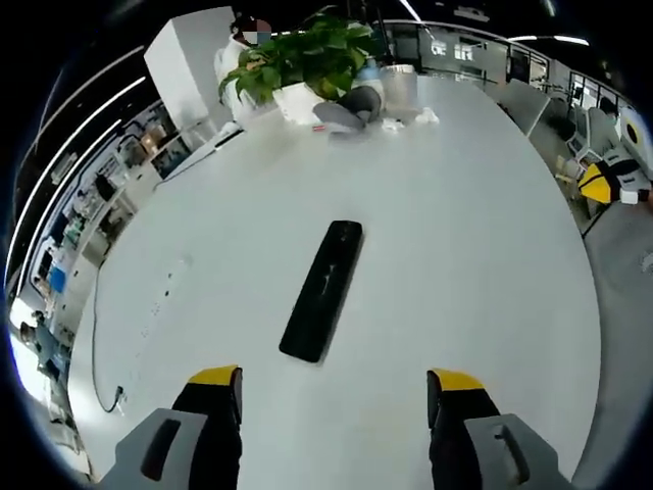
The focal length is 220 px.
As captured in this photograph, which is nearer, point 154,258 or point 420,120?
point 154,258

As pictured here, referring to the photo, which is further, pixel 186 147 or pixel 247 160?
pixel 186 147

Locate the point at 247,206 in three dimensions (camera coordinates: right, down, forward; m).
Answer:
(-0.145, -0.090, 0.316)

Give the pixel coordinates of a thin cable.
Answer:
[93, 352]

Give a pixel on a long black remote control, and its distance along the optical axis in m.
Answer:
[321, 290], 0.198 m

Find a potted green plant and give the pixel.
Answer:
(307, 61)

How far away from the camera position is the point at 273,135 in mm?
490

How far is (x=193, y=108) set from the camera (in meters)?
1.776

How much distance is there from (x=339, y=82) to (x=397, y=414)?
55.0cm

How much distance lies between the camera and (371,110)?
39.8 centimetres

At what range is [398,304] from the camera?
0.611ft

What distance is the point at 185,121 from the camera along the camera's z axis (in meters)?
1.964

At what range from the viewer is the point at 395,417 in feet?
0.438

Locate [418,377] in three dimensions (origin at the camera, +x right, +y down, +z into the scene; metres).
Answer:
(0.065, 0.092, 0.148)

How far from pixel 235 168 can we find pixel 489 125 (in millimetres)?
644

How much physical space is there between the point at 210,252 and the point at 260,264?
0.335ft

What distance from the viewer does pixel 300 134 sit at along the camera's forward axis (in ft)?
1.470

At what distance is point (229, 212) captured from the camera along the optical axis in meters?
0.321

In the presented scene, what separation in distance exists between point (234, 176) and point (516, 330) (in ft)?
1.735

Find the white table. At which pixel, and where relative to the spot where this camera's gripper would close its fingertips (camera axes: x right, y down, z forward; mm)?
[459, 236], offset (138, -80, 88)

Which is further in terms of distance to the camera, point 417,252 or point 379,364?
point 417,252
